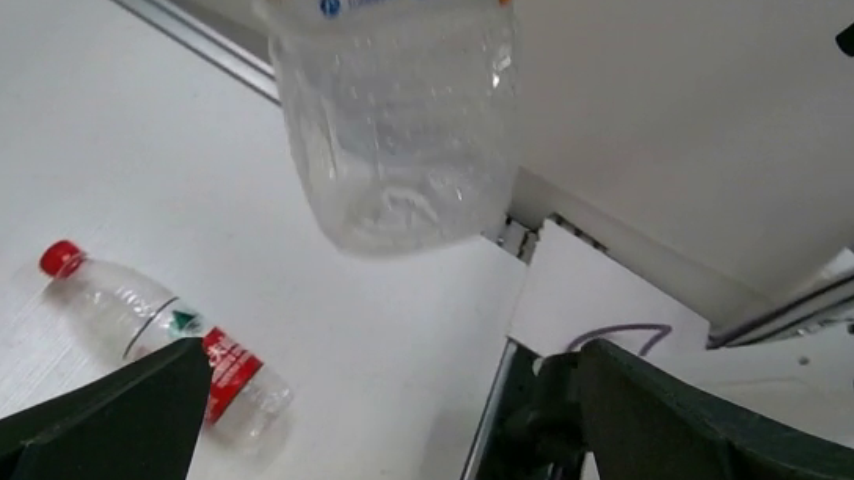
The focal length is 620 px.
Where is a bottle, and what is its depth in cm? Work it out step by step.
Pixel: (126, 314)
Edge pixels: (40, 262), (278, 413)
Apparent span = sqrt((278 - 40)^2 + (413 - 262)^2) = 282 px
Physical span: about 22.3 cm
Depth = focal length * physical span / apparent span = 620 * 22.3 / 282 = 49.0 cm
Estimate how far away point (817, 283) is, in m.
0.725
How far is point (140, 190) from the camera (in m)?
0.582
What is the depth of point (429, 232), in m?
0.171
